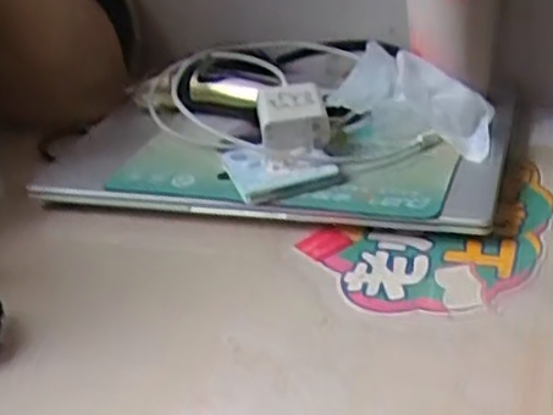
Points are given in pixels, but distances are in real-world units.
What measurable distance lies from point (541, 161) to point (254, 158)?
22.4 centimetres

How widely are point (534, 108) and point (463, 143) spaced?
11.6 centimetres

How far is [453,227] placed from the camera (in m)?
0.517

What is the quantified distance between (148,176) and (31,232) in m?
0.091

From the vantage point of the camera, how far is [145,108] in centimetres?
67.4

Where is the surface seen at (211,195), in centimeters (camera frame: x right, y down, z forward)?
(-4.5, -0.8, 56.3)

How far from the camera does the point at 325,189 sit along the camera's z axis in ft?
1.786

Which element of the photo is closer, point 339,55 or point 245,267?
point 245,267

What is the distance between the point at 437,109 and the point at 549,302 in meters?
0.186

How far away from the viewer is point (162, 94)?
67.3cm

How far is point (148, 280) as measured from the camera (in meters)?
0.532

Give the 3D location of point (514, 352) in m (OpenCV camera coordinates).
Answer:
(0.131, 0.079, 0.437)

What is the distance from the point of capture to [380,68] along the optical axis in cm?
64.1

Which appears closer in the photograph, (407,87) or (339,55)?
(407,87)

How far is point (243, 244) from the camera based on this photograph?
0.545 m

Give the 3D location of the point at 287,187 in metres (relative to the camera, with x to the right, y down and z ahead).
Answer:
(0.008, -0.014, 0.545)

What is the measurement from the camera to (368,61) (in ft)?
2.109

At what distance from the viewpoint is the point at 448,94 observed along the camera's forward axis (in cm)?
58.7

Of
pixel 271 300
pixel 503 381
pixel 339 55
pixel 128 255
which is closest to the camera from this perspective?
pixel 503 381

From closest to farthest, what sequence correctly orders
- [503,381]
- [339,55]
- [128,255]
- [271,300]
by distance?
[503,381] → [271,300] → [128,255] → [339,55]

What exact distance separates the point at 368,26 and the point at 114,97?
25.0 cm

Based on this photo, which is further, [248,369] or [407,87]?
[407,87]

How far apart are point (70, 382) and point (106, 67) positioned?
0.333 m
